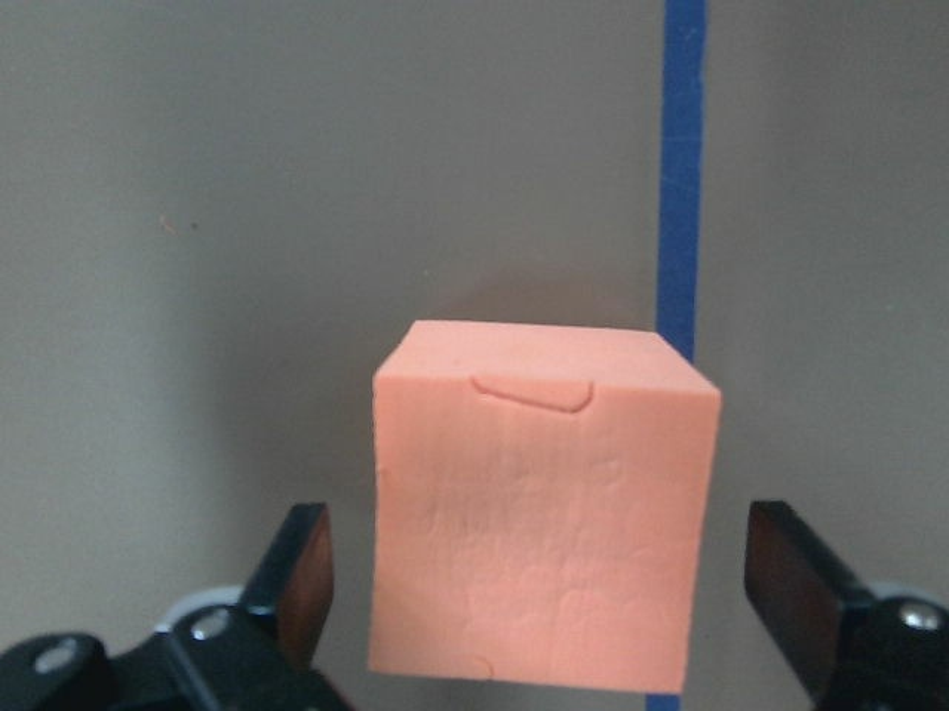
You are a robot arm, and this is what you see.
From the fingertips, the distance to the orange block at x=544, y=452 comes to 4.4 cm.
